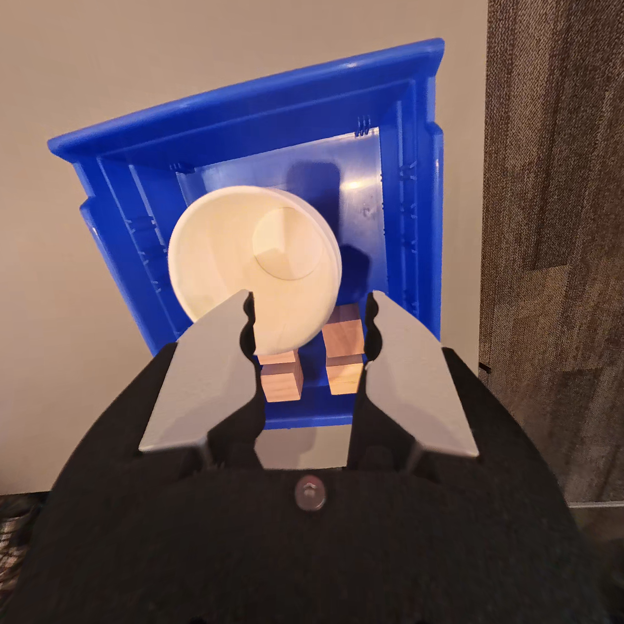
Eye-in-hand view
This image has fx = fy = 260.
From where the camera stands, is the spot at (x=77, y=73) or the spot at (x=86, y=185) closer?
spot at (x=86, y=185)
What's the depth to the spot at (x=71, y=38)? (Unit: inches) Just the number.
8.1
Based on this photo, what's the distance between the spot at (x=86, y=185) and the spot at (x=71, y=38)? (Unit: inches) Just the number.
5.9
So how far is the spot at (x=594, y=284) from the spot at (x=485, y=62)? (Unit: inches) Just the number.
47.4
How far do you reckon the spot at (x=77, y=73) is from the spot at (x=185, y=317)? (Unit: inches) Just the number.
8.5
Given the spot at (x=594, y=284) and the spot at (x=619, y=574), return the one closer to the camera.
spot at (x=594, y=284)
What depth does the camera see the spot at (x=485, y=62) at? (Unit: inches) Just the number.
7.6
